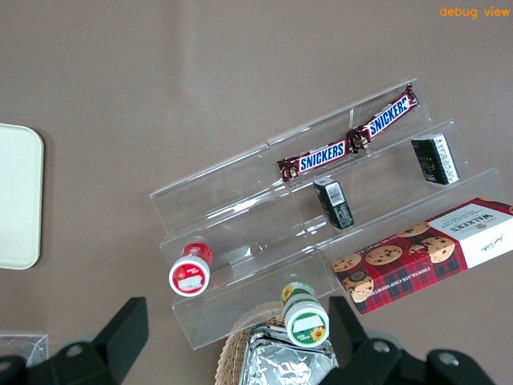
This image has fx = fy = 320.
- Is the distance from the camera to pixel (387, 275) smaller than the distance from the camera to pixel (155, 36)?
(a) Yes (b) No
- (a)
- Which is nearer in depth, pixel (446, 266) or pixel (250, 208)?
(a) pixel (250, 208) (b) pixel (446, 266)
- (b)
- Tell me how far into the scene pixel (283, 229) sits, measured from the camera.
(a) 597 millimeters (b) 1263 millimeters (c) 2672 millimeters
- (a)
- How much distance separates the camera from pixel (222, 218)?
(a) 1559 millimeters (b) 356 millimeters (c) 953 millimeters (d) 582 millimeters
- (d)
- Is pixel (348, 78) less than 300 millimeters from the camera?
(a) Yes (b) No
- (b)
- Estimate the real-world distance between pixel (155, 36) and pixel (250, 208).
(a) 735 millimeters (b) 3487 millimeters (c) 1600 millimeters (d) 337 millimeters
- (d)
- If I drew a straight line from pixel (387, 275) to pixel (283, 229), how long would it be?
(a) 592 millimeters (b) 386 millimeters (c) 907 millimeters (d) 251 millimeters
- (d)
